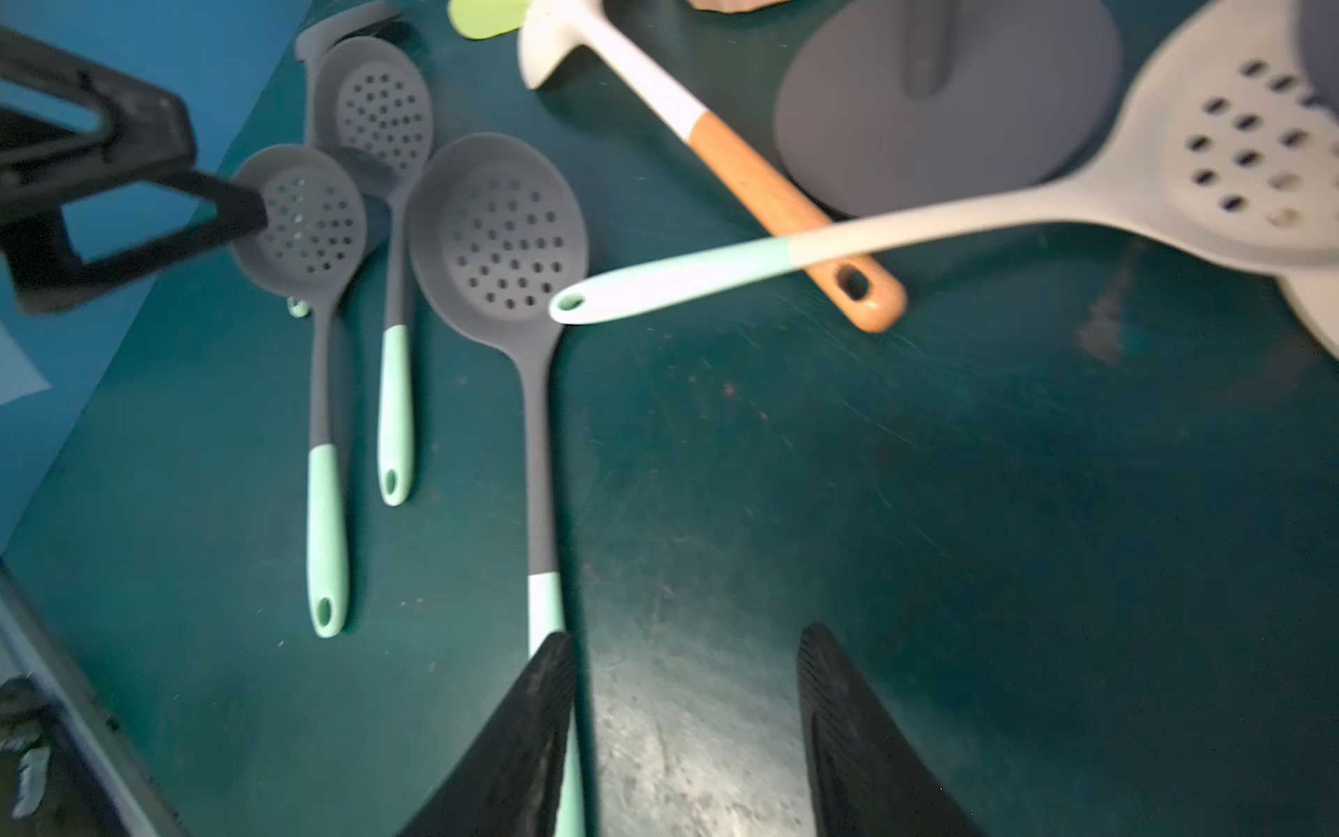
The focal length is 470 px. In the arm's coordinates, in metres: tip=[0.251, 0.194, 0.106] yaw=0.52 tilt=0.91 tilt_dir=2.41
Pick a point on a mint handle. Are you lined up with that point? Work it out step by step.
Mint handle: pixel (545, 601)
Going straight down, the gripper lands at: (767, 631)
Error right in the picture: about -0.095 m
Error up in the picture: about 0.008 m
Picture right, in the arm's axes = (cos(yaw), sin(yaw)) = (cos(0.52), sin(0.52)) = (0.868, 0.497)
Picture up, in the arm's axes = (-sin(yaw), cos(yaw)) = (-0.497, 0.868)
Move = error right * picture right + error up * picture up = -0.095 * (0.868, 0.497) + 0.008 * (-0.497, 0.868) = (-0.086, -0.040) m
New position = tip + move = (0.251, 0.194) + (-0.086, -0.040) = (0.165, 0.154) m
Length of the move = sqrt((-0.086)^2 + (-0.040)^2) = 0.095 m
Lined up (within 0.02 m)? 0.095 >= 0.02, so no
